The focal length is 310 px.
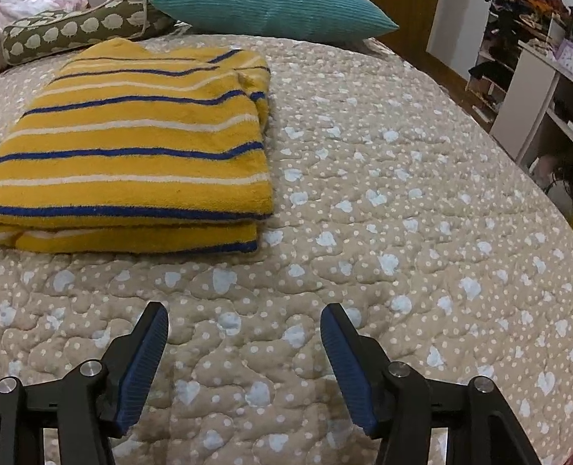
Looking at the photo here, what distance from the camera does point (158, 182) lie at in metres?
0.149

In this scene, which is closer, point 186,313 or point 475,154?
point 186,313

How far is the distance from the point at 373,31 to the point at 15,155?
53.2 centimetres

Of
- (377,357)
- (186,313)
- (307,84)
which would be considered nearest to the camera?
(377,357)

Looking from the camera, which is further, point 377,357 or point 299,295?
point 299,295

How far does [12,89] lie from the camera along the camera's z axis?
337mm

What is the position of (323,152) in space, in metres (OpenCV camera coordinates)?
(0.032, -0.067, 0.251)

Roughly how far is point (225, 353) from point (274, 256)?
0.063 metres

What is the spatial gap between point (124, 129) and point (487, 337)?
0.259m

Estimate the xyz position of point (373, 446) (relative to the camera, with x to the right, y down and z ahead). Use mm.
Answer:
(45, 99, 114)

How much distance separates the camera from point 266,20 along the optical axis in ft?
1.417

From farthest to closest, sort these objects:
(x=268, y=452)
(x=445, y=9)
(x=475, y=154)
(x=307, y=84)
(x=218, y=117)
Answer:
1. (x=445, y=9)
2. (x=307, y=84)
3. (x=475, y=154)
4. (x=218, y=117)
5. (x=268, y=452)

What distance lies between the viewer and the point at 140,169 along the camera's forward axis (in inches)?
5.99

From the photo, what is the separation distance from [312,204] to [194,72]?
13.0cm

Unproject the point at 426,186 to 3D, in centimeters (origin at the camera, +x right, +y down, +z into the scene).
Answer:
(12.0, -3.8, 24.1)

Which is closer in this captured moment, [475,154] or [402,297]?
[402,297]

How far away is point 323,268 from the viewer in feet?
0.573

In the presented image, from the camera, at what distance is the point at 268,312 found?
0.504ft

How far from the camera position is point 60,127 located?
156 millimetres

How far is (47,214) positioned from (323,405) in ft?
0.572

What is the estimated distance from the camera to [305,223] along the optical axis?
0.645ft

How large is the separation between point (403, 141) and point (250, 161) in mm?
190

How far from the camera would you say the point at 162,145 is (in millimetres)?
165
